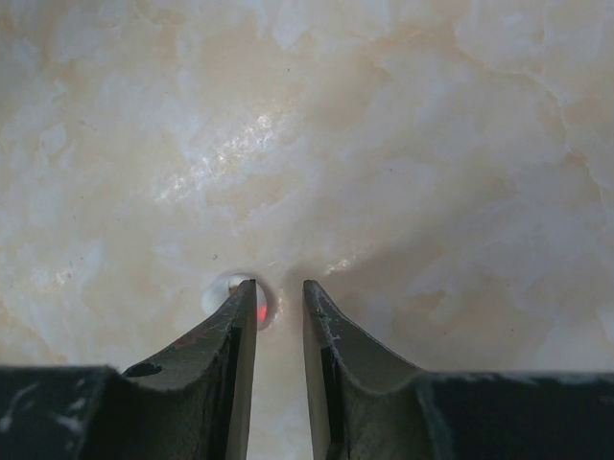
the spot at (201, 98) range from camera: 18.4 centimetres.
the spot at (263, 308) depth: 17.1 centimetres.
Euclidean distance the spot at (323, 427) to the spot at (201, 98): 14.7 centimetres.
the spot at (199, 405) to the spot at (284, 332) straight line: 11.6 centimetres.
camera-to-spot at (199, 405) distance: 5.7 centimetres.
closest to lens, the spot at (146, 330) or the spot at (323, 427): The spot at (323, 427).
